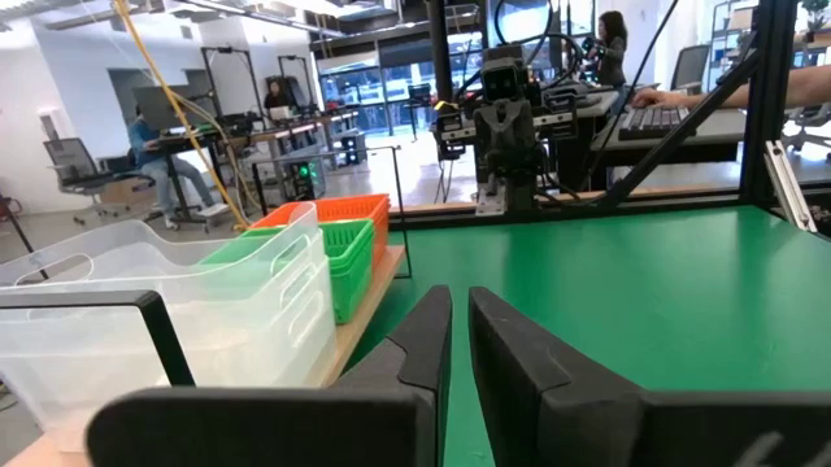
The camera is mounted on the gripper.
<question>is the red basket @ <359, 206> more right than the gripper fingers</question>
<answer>No</answer>
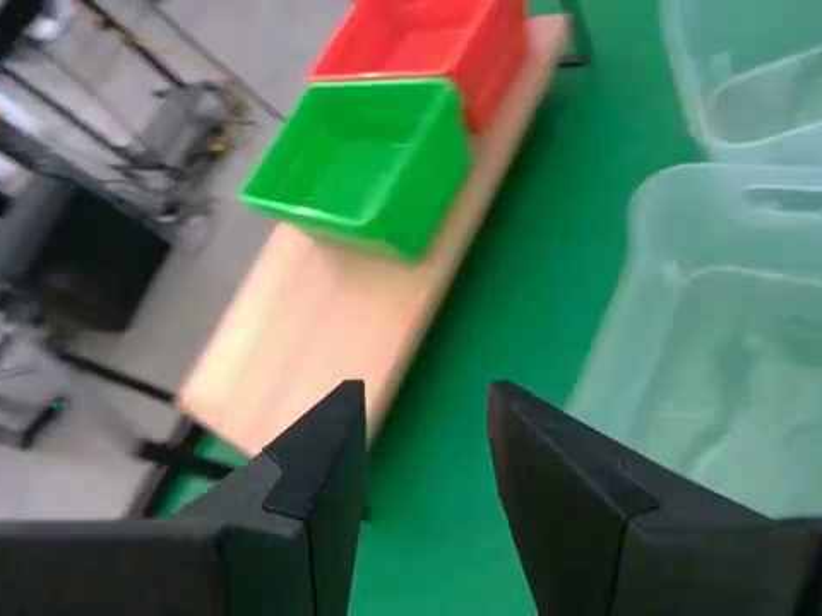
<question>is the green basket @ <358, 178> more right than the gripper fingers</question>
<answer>No</answer>
